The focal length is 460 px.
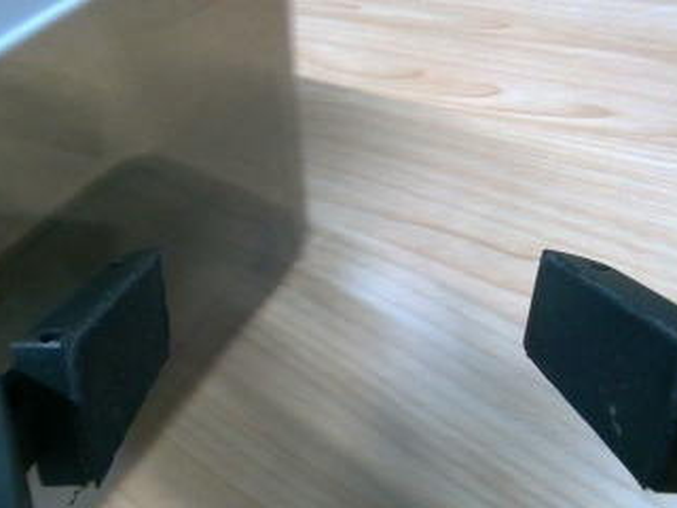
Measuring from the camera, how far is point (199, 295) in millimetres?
171

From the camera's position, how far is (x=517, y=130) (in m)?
0.215

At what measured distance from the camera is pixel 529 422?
13.6 cm

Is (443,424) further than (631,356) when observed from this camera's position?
Yes

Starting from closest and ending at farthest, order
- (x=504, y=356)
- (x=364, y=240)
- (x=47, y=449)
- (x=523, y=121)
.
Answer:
(x=47, y=449), (x=504, y=356), (x=364, y=240), (x=523, y=121)

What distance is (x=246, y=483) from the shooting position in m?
0.132

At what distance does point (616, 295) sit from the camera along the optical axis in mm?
79

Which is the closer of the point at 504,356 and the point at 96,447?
the point at 96,447

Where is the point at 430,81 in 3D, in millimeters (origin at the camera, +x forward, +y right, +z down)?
(246, 48, -91)

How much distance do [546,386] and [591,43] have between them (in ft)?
0.652

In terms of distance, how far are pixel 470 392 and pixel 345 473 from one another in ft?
0.146

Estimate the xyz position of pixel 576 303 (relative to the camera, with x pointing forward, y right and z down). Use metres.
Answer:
(0.087, 0.043, 0.009)

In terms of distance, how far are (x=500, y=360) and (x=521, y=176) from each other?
0.085 meters

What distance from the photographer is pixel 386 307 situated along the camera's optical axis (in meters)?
0.164

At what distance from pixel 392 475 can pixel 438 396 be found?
27 mm

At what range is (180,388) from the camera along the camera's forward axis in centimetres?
15.2

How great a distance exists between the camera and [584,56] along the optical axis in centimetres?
24.5
